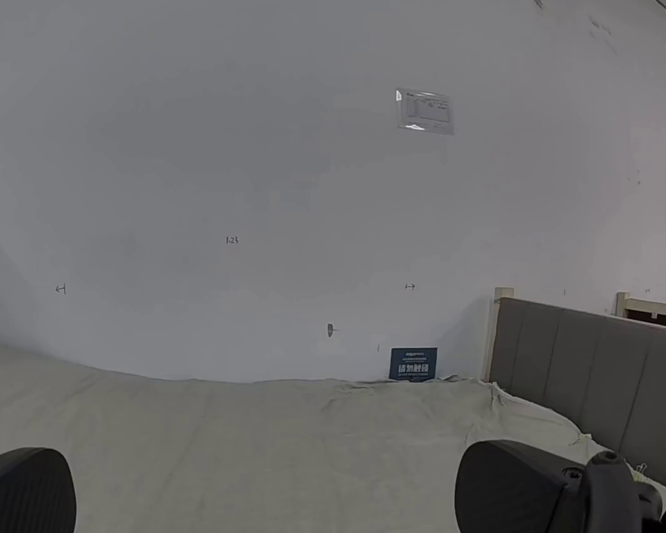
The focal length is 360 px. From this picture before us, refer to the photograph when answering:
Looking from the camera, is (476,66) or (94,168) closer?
(94,168)

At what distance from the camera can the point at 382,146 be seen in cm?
118.5

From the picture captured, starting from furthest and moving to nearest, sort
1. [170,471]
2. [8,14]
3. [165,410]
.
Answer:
1. [8,14]
2. [165,410]
3. [170,471]

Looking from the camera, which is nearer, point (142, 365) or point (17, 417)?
point (17, 417)

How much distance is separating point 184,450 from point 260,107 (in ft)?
3.422

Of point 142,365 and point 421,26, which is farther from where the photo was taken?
point 421,26

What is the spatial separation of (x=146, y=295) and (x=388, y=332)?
0.827 m

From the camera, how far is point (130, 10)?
3.309ft

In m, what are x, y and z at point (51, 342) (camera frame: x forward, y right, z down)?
(1.006, -1.018, 0.281)

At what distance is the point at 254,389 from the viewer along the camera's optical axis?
101.2 centimetres

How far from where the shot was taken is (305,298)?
3.786 feet

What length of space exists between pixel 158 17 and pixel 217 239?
2.997 feet

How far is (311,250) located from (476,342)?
699 mm

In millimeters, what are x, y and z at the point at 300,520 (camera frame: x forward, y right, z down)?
(452, -35, 385)

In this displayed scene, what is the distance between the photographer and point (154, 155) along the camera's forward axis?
1.057 m

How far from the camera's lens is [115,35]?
100.5cm

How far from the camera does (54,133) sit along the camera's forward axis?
98.6 cm

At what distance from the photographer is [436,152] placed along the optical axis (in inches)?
47.94

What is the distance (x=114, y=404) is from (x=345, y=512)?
64.5 centimetres

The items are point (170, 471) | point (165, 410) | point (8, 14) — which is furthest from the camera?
point (8, 14)

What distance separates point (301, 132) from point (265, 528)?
3.597 feet

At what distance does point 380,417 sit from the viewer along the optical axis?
2.812ft

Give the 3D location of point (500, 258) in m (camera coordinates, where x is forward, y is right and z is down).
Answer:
(1.265, 0.634, -0.031)
